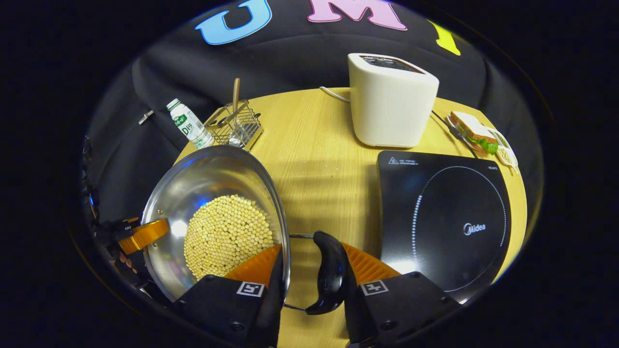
Question: In this picture, how far from the camera is the pot seen at [213, 193]? (Unit: cm) Number only.
Answer: 21.0

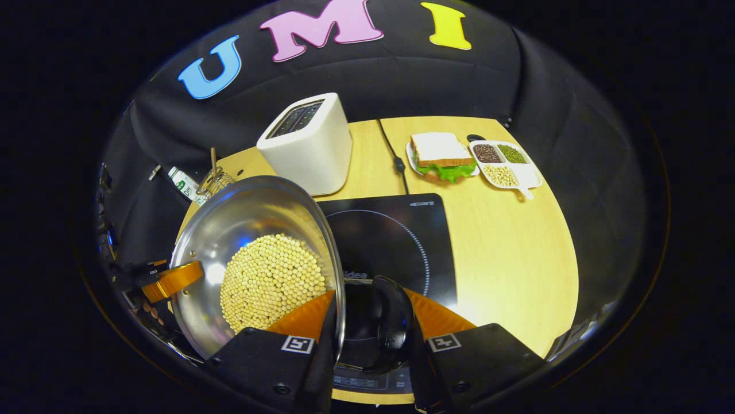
Question: In this picture, how far from the camera is the white toaster seen at [304, 144]? (Unit: cm) Number only.
Answer: 24.7

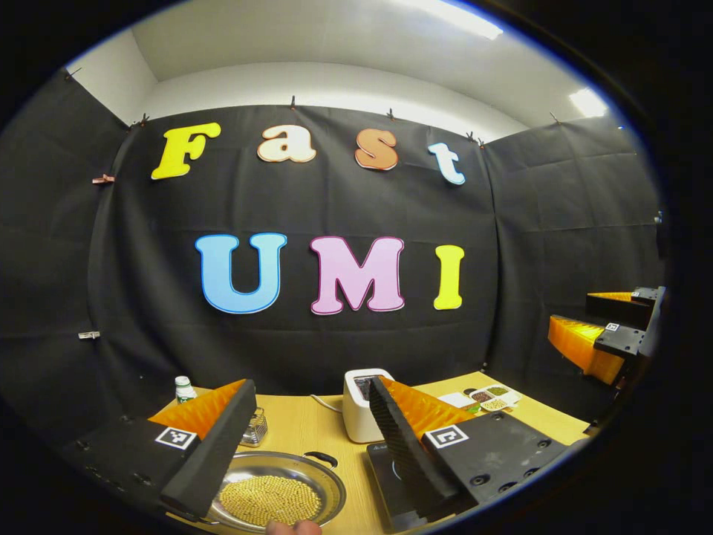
Question: In this picture, how far from the camera is point [249, 201]? (Unit: cm) Number only.
Answer: 79.3

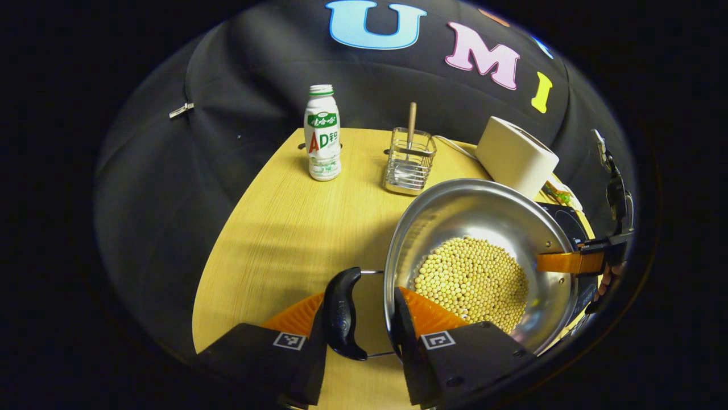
Question: In this picture, how far from the camera is the wooden tabletop seen at [284, 228]? (Unit: cm) Number only.
Answer: 25.1

